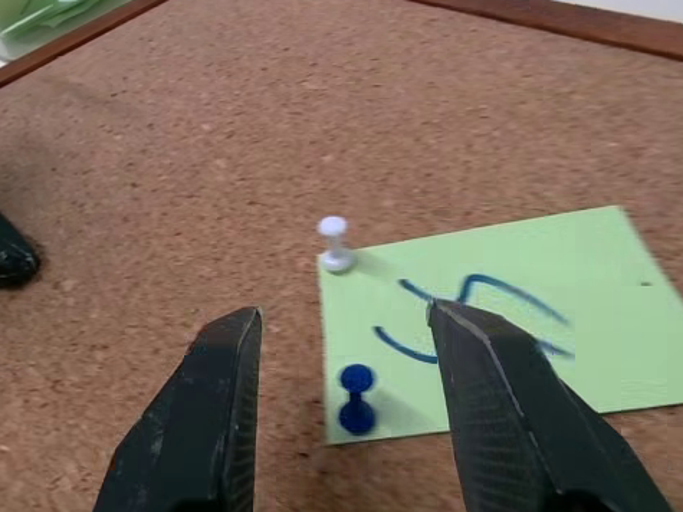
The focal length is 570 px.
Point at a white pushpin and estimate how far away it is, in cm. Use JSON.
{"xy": [338, 259], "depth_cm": 13.9}
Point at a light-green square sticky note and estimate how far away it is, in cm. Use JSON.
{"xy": [575, 278], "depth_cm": 12.5}
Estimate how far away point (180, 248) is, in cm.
16.1
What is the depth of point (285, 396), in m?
0.121
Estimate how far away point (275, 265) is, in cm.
14.8
